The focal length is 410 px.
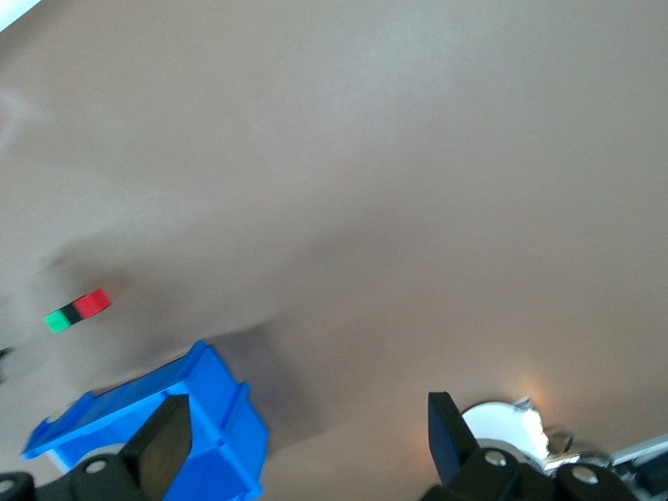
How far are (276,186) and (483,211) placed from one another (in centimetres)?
34.2

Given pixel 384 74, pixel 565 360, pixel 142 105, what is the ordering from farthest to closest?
1. pixel 565 360
2. pixel 142 105
3. pixel 384 74

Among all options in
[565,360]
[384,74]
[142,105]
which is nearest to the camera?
[384,74]

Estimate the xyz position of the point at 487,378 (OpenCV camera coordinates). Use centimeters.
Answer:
(28.3, 23.6, 75.2)

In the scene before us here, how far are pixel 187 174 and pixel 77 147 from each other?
19.0cm

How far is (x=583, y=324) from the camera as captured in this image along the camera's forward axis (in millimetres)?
704

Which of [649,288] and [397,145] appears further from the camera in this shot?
[649,288]

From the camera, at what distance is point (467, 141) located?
625 mm

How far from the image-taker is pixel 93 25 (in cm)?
61.0

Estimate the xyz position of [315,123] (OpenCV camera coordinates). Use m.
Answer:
(-0.033, -0.201, 0.632)

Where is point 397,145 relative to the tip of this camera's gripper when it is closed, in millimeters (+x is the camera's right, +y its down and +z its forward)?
(106, -227, 471)

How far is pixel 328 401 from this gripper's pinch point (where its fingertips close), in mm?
672

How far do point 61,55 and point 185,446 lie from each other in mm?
720

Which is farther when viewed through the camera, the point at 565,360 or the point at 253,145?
the point at 565,360

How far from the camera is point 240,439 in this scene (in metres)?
0.683

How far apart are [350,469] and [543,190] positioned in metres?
0.663

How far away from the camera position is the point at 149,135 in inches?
25.84

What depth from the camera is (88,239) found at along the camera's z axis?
723 mm

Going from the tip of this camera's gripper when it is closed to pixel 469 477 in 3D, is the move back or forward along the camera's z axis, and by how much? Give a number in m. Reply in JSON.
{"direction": "back", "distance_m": 0.067}

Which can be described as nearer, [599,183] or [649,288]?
[599,183]

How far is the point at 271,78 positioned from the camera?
61.6 cm

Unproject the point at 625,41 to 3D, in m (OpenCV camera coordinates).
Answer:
(0.409, -0.299, 0.567)

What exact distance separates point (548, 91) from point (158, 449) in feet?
2.196

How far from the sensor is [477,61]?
588 mm

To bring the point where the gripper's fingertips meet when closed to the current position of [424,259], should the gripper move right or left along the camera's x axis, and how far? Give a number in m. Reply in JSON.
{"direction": "right", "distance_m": 0.160}

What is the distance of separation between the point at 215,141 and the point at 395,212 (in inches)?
12.37

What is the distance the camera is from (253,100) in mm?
628
